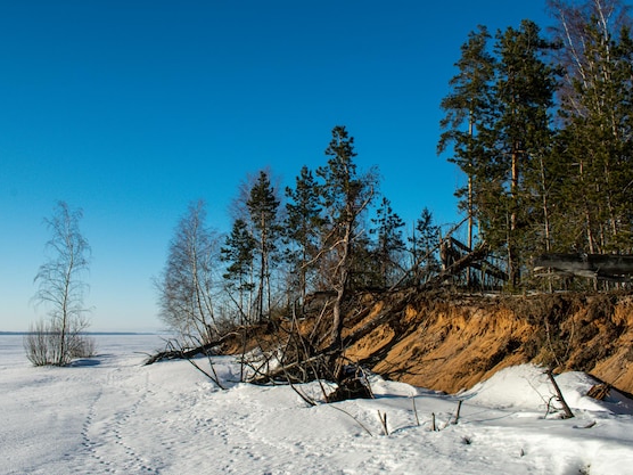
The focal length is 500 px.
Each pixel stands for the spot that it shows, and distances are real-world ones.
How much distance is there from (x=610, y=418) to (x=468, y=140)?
44.9 feet

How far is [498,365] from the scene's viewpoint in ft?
35.2

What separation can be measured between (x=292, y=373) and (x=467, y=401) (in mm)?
4386

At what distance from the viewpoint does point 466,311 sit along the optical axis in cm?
1297

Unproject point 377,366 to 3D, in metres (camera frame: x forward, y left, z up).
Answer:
(13.75, -1.67, -3.53)

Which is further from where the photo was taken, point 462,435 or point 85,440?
point 85,440

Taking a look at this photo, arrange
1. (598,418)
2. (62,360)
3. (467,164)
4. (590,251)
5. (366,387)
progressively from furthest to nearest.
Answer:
(62,360), (467,164), (590,251), (366,387), (598,418)

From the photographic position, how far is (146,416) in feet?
34.2

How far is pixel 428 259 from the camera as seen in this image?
14.7 meters

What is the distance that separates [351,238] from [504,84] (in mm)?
8742

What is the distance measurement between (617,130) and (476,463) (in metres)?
10.8

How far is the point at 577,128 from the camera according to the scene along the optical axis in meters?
12.6

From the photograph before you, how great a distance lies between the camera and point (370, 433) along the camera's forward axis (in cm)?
713

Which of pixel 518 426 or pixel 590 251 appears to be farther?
pixel 590 251

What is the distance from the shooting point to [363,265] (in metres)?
22.2

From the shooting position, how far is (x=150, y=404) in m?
11.8

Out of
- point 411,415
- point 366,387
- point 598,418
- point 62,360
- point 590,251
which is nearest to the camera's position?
point 598,418

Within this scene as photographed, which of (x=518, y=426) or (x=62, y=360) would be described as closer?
(x=518, y=426)

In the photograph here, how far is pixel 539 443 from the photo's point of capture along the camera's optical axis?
5.53 metres

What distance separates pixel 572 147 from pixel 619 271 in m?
5.82

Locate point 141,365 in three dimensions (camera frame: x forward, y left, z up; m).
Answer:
(21.49, 7.48, -5.46)

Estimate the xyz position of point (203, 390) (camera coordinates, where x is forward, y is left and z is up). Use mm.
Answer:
(12975, 2927, -3945)

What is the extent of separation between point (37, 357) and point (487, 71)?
24.5 metres
